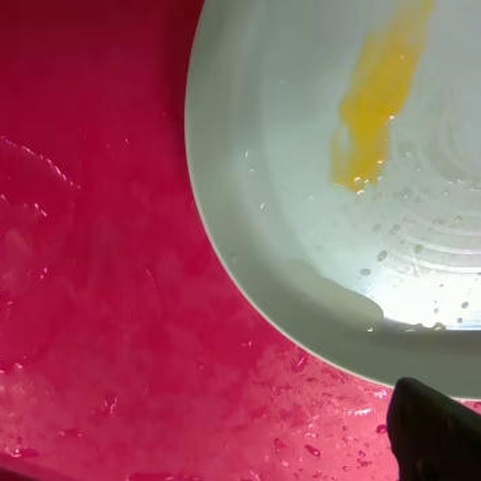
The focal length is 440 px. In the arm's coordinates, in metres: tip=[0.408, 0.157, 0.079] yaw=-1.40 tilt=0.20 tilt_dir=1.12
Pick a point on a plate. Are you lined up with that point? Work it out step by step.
Plate: pixel (452, 229)
Where the gripper would land: (214, 263)
Offset right in the image ~ 0.083 m
Offset up in the image ~ 0.020 m
Image right, in the arm's axes = (cos(yaw), sin(yaw)) = (cos(-1.40), sin(-1.40)) = (0.170, -0.985)
Image up, in the arm's axes = (-sin(yaw), cos(yaw)) = (0.985, 0.170)
Move = offset right * image right + offset up * image up = 0.083 * (0.170, -0.985) + 0.020 * (0.985, 0.170) = (0.034, -0.078) m
Target = tip + move = (0.408, 0.157) + (0.034, -0.078) = (0.442, 0.079) m
Length of the move = sqrt(0.034**2 + (-0.078)**2) = 0.085 m
Lined up (within 0.02 m)? 0.085 >= 0.02, so no
